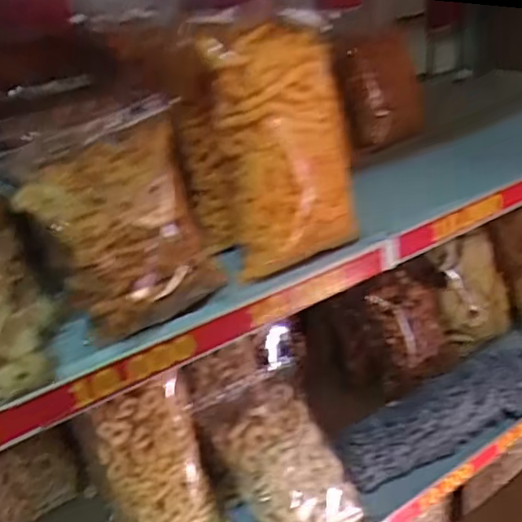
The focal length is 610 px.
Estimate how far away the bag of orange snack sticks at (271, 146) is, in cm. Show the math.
Endpoints: (220, 13), (276, 273)
Physical span ≈ 21.8 cm
Apparent span = √((276 − 220)² + (273 − 13)²) = 266 px
Depth = focal length × physical span / apparent span = 610 × 21.8 / 266 = 50.0 cm
